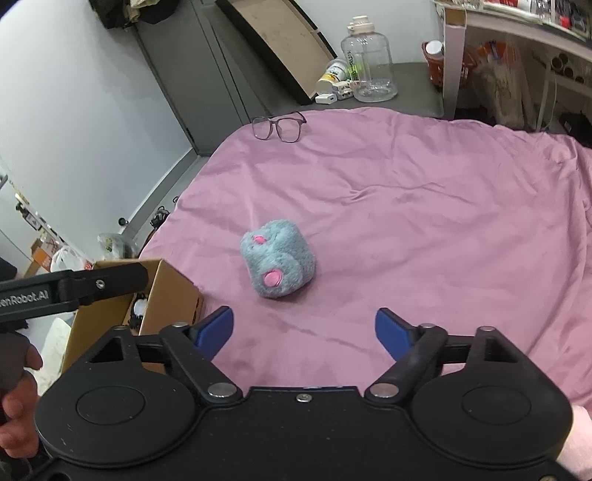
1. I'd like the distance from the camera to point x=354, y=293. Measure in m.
0.295
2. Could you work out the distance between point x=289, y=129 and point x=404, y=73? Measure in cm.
48.3
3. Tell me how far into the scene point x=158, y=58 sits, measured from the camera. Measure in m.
1.069
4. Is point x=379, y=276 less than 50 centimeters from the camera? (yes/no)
Yes
